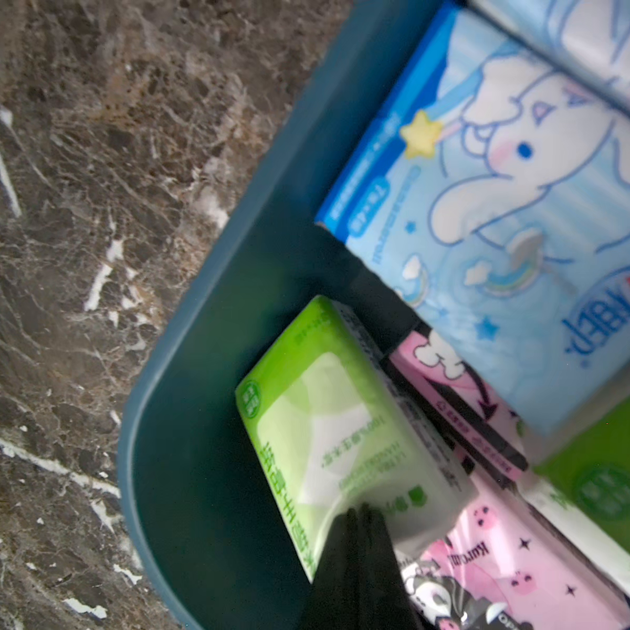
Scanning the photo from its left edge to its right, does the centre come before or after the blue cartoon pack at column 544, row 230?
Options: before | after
before
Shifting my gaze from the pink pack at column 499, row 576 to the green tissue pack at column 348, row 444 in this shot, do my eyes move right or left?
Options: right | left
left
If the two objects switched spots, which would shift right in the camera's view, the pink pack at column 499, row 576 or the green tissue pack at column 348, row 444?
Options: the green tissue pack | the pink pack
the green tissue pack
